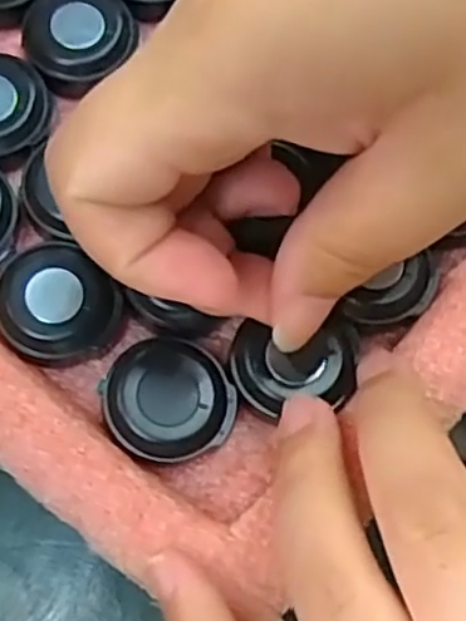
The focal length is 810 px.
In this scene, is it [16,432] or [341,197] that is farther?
[16,432]

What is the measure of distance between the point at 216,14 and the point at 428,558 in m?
0.10

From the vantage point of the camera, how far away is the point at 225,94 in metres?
0.13

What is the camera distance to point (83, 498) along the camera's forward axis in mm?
174

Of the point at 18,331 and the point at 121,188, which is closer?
the point at 121,188

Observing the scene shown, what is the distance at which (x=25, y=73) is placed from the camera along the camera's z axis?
21.0cm

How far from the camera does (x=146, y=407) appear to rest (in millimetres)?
186

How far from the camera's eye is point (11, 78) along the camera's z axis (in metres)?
0.21

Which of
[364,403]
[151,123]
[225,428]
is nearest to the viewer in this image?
[151,123]

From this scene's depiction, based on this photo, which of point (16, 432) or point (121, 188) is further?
point (16, 432)

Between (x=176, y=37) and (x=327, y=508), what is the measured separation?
9.0 centimetres

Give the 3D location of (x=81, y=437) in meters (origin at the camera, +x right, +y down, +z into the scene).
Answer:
(-0.034, 0.028, 0.178)

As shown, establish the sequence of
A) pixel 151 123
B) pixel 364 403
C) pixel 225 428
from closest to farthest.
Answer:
pixel 151 123 < pixel 364 403 < pixel 225 428

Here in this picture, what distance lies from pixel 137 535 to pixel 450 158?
9.9 centimetres

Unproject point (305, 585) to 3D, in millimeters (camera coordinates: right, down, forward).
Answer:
(13, 50, 149)

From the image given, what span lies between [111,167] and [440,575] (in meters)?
0.09

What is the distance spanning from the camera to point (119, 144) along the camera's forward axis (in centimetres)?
14.0

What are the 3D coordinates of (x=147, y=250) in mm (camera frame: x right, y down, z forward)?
(-16, -11, 155)

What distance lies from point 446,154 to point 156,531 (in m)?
0.10

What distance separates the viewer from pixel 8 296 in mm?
189

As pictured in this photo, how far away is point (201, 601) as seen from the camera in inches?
6.33

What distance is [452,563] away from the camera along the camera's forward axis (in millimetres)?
140

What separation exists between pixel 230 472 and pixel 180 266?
0.203ft
